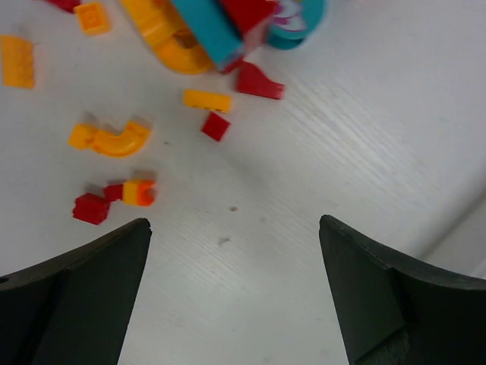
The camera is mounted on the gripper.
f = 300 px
**Question:** From the viewpoint of someone looking back toward the camera, is the small red block at <215, 127> left of the small orange lego at <95, 23>?
**Answer:** yes

**Question:** Should a gripper that must stay clear of the small red block at <215, 127> avoid moving left from the small orange lego at <95, 23>, as seen by the camera?
**Answer:** no

